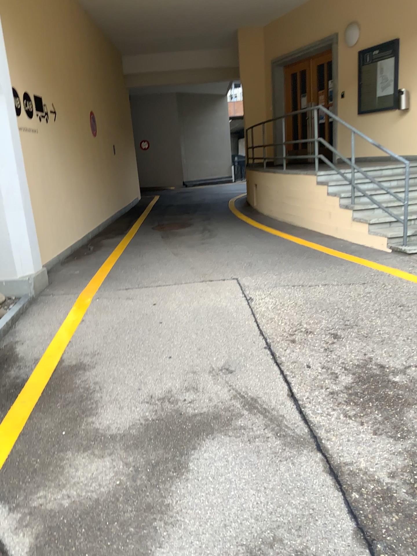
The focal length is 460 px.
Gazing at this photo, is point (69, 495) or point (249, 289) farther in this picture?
point (249, 289)

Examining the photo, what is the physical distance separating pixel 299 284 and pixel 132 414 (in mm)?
2480

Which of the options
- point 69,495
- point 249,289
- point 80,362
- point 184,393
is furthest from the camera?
point 249,289

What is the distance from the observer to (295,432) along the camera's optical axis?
97.0 inches

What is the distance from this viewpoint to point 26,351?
12.1 ft

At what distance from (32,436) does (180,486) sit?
1.01 metres

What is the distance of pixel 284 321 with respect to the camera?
12.7 feet

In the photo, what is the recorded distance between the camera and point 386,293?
432cm

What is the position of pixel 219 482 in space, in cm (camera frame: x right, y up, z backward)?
(6, -99, -217)

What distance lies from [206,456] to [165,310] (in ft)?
6.87

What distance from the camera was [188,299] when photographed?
453cm

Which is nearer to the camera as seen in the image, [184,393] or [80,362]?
[184,393]

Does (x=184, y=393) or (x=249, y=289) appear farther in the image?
(x=249, y=289)

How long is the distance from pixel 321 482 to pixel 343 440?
0.32 m

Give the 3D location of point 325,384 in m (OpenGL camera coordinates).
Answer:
(0.74, -0.71, -2.89)

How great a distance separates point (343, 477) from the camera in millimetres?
2115

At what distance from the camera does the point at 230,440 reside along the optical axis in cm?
245

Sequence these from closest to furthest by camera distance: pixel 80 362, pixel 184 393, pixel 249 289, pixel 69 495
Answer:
pixel 69 495
pixel 184 393
pixel 80 362
pixel 249 289

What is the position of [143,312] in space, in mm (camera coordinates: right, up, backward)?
(-601, -383, -4320)

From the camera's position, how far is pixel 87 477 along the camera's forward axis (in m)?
2.28

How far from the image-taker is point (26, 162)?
15.9ft

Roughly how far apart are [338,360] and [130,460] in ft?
5.14

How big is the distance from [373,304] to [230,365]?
62.6 inches
